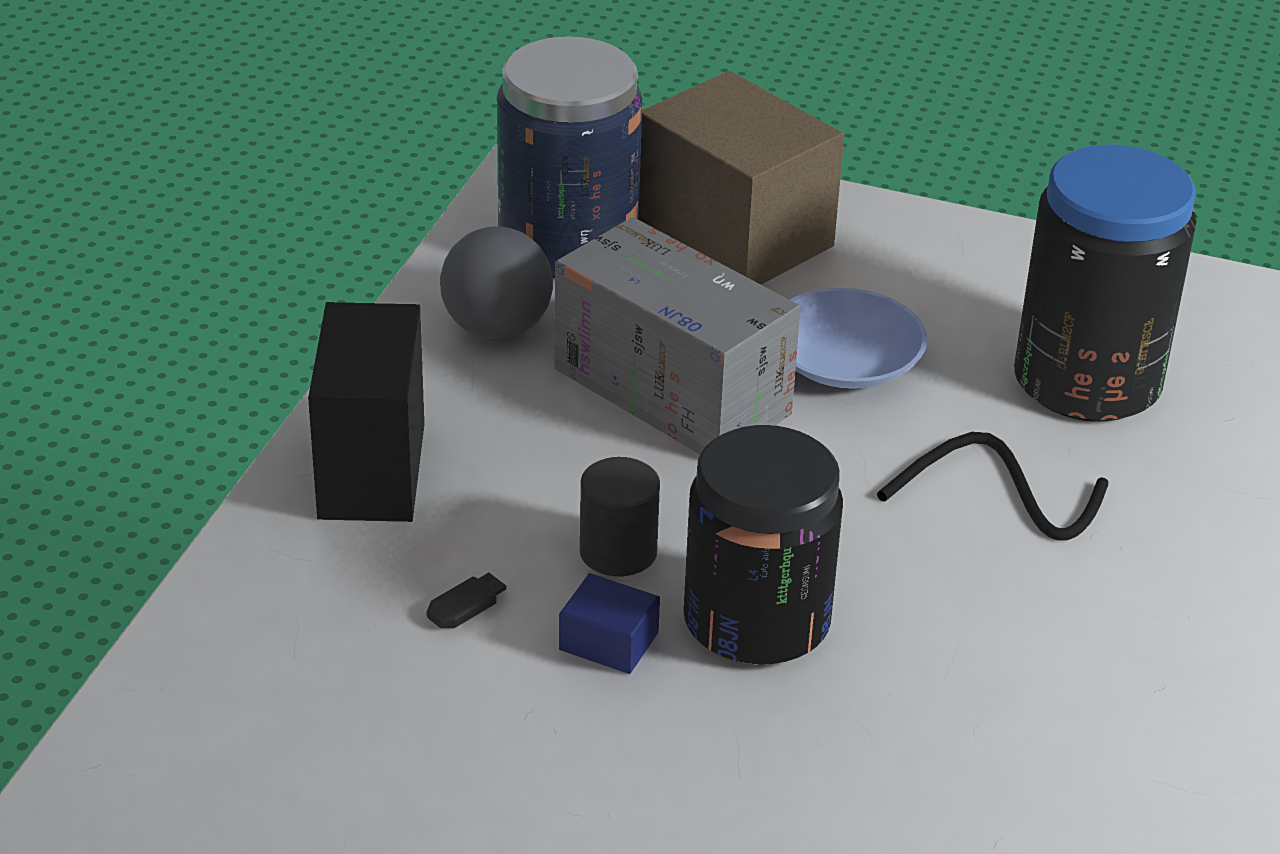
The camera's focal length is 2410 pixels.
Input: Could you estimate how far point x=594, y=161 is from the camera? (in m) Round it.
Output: 1.4
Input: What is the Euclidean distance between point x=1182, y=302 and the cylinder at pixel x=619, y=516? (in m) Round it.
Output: 0.4
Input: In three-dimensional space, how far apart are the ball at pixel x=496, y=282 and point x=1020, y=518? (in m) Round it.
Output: 0.3
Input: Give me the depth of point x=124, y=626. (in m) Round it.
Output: 2.5
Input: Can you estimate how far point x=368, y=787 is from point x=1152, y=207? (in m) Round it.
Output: 0.5
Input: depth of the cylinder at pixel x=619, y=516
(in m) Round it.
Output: 1.2
